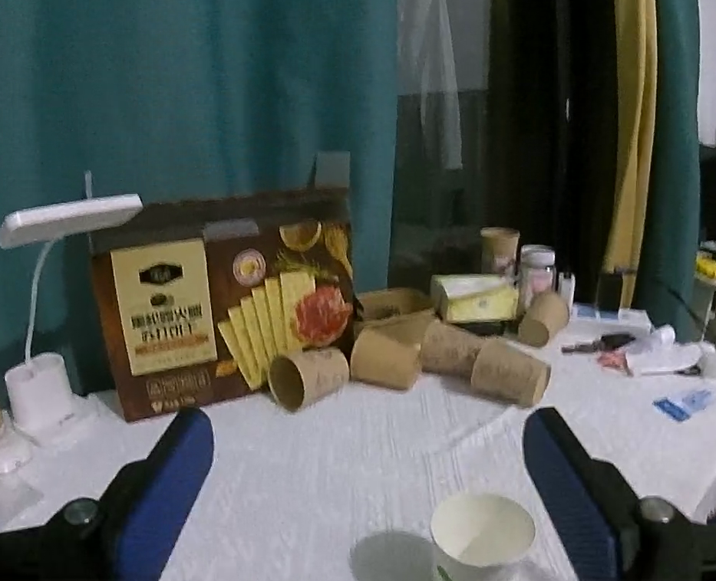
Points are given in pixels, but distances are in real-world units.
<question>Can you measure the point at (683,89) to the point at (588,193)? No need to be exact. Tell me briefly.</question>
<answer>Close to 418 millimeters.</answer>
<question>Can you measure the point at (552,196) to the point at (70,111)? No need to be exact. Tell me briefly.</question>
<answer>Close to 1224 millimeters.</answer>
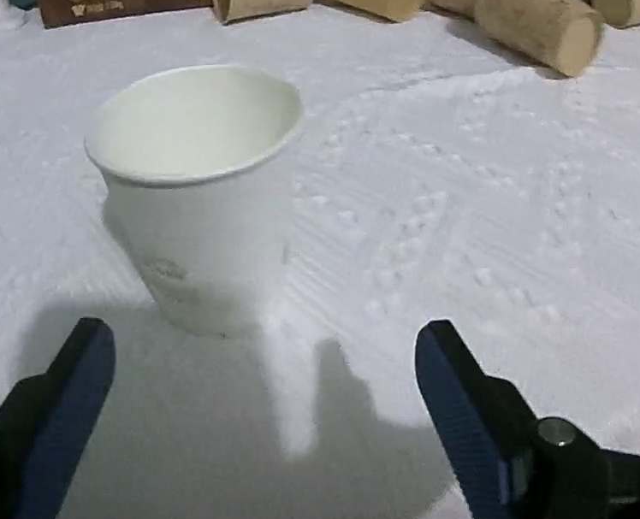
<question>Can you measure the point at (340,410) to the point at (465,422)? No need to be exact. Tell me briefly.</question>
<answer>Close to 90 millimeters.</answer>
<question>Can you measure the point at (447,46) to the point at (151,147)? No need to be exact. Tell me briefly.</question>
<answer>Close to 303 millimeters.</answer>
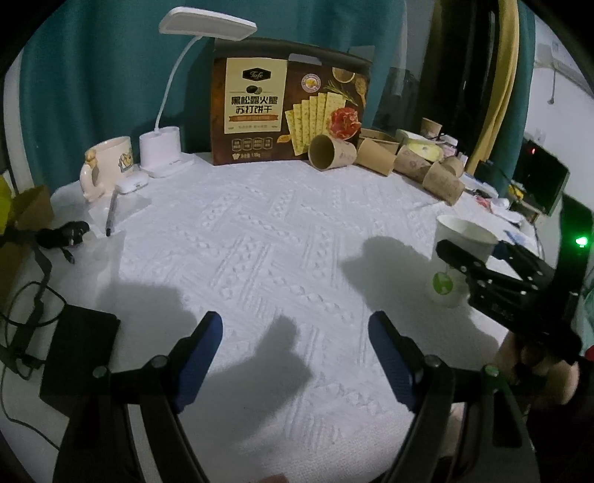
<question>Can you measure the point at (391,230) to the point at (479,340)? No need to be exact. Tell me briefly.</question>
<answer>Close to 197 millimeters.</answer>
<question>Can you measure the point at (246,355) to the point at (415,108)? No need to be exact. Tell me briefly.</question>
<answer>Close to 1471 millimeters.</answer>
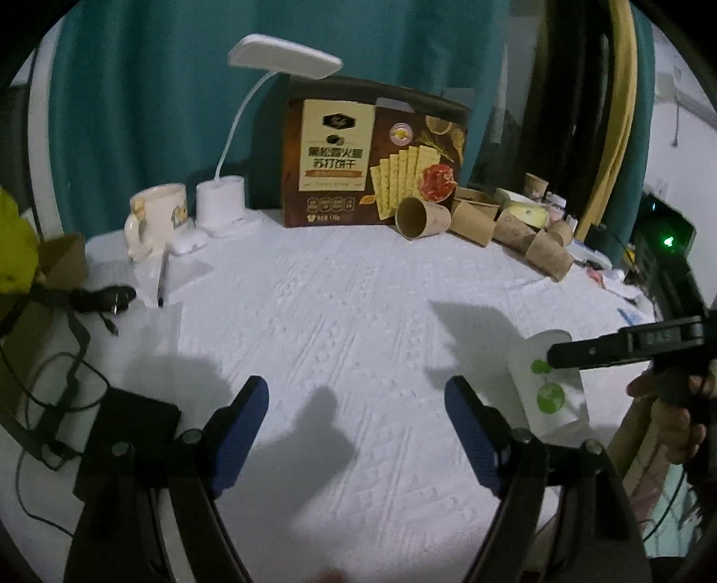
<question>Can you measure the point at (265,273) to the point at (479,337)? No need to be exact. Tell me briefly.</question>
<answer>Close to 262 millimeters.</answer>
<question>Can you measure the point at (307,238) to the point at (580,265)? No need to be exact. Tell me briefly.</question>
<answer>Close to 630 millimeters.</answer>
